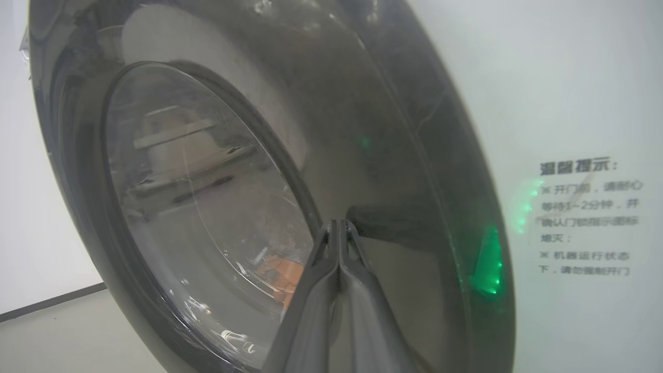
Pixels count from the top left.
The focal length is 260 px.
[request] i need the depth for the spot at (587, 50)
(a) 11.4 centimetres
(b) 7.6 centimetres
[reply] (b) 7.6 centimetres
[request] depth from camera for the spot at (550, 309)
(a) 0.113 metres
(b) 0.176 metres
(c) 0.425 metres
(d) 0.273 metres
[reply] (a) 0.113 metres
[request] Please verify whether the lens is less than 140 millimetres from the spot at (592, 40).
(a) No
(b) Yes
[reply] (b) Yes
